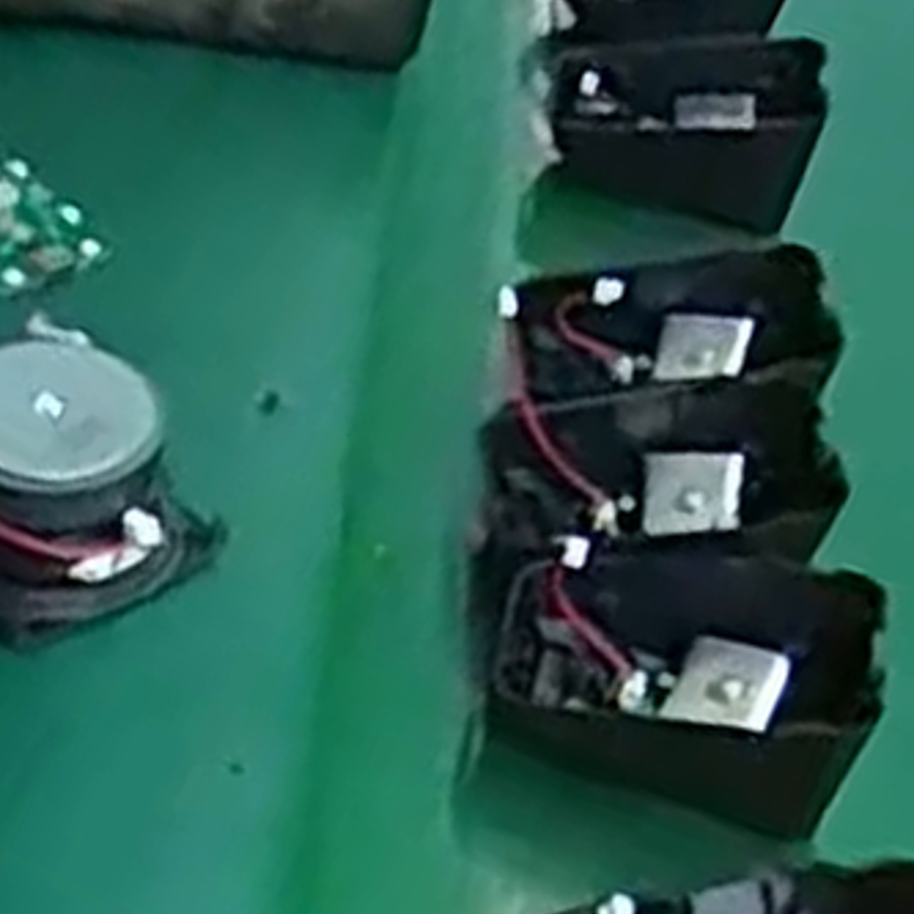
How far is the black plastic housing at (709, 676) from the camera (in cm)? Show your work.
Opposite edges: (486, 692), (883, 692)
Physical span ≈ 7.6 cm
Apparent span = 883 - 486 = 397 px
Focal length ≈ 2150 px
Distance = focal length × physical span / apparent span = 2150 × 7.6 / 397 = 41.2 cm
